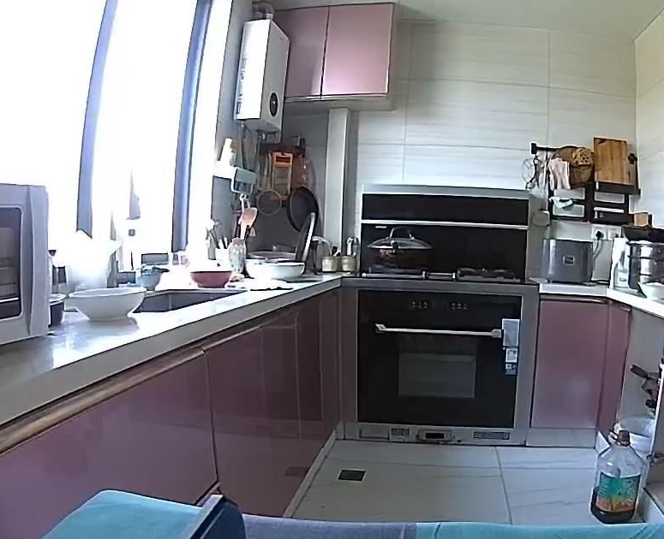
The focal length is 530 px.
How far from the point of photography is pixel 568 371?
224.8 cm

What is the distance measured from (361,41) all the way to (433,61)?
0.46 meters

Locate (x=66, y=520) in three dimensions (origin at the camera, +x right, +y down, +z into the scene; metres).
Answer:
(-0.253, 0.207, 0.393)

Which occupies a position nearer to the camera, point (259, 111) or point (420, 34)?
point (259, 111)

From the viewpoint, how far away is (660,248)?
1.85 metres

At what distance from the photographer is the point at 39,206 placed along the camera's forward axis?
0.78 m

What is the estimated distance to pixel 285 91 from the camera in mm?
2836

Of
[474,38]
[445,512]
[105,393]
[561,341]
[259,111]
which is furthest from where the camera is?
[474,38]

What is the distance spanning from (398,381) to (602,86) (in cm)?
204.9

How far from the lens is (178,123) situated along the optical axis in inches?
93.64

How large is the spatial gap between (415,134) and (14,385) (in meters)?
2.68

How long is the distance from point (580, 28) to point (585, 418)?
87.18 inches

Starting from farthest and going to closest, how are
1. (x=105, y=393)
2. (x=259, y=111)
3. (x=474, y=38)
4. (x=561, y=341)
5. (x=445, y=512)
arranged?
(x=474, y=38) > (x=259, y=111) > (x=561, y=341) > (x=445, y=512) > (x=105, y=393)

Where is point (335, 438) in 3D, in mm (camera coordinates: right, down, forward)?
(1, 823, 2508)

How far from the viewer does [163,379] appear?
0.92 metres

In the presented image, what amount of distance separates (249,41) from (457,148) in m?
1.29

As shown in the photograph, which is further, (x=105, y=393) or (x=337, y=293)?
(x=337, y=293)

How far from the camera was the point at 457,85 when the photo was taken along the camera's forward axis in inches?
112.64

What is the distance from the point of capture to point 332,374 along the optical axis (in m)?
2.41

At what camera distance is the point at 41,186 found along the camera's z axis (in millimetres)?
784

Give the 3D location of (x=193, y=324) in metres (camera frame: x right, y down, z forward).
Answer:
(-0.286, 0.104, 1.051)

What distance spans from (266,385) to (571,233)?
6.542 feet
